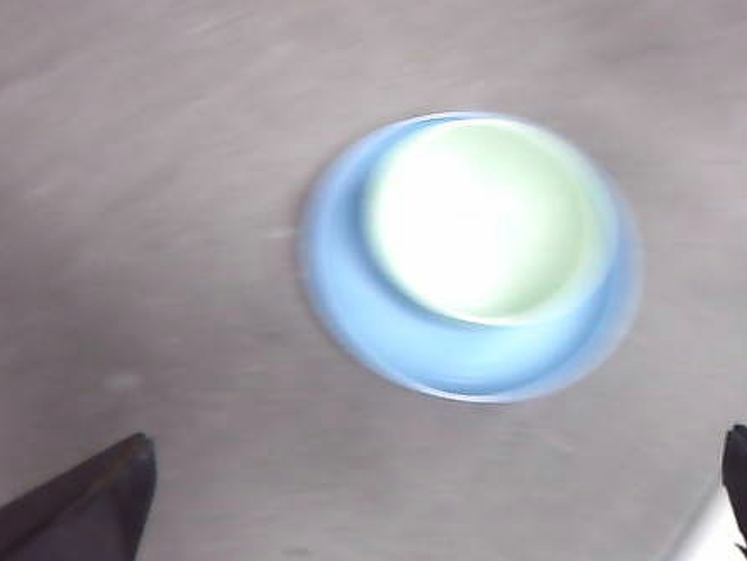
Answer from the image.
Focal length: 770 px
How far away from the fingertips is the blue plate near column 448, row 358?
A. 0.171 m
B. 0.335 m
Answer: B.
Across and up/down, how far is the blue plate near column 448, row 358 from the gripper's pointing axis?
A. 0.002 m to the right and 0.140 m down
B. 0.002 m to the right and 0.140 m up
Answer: A.
